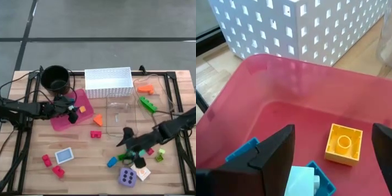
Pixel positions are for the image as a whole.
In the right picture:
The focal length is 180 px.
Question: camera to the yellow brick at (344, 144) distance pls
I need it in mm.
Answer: Roughly 171 millimeters.

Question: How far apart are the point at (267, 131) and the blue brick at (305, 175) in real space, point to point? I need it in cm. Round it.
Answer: Roughly 10 centimeters.

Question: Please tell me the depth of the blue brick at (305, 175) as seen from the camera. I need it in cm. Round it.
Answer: Roughly 12 centimeters.

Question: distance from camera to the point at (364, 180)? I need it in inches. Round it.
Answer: Roughly 7 inches.

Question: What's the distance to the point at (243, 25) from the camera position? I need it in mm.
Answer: Roughly 212 millimeters.

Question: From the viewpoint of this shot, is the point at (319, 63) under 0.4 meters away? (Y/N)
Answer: Y.

